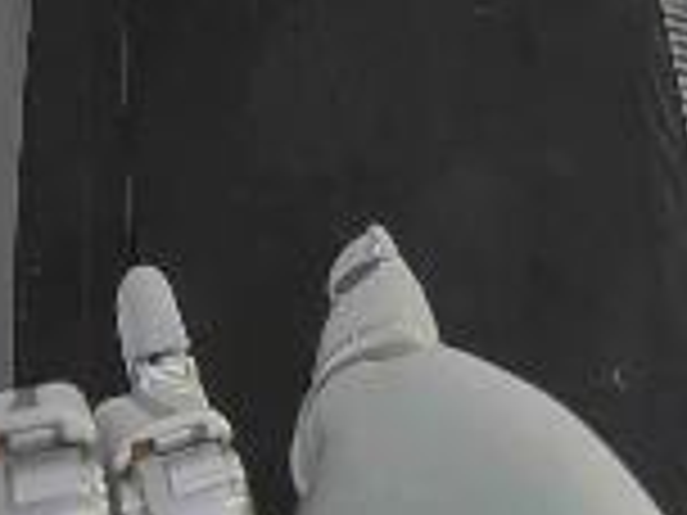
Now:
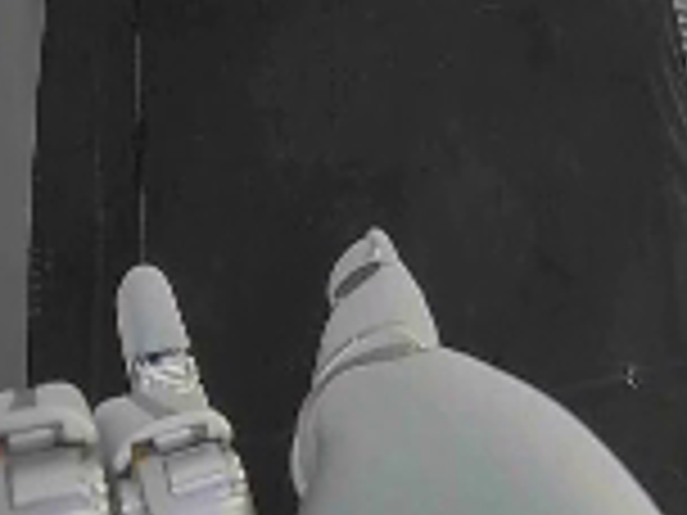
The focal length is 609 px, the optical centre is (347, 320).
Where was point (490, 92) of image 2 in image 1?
[478, 96]
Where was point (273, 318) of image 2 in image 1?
[261, 324]
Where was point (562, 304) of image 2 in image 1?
[551, 308]
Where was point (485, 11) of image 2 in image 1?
[474, 15]
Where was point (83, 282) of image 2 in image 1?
[71, 287]
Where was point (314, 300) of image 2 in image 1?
[308, 300]
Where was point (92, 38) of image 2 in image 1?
[80, 42]
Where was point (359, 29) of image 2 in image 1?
[347, 33]
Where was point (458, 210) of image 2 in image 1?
[447, 214]
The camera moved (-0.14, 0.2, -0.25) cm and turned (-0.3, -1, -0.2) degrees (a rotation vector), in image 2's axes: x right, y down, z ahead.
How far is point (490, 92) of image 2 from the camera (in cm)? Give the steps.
Same point in image 1: (478, 96)
Lens distortion: too large to triangulate
Depth by eye: about 108.1 cm
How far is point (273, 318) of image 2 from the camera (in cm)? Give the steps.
Same point in image 1: (261, 324)
Lens distortion: small
Without the rotation = (261, 324) rotated by (0.3, 1, 0.2) degrees = (272, 321)
Shift in y = 321 - 318 = 3 px, too small to triangulate
Depth by eye: about 87.4 cm
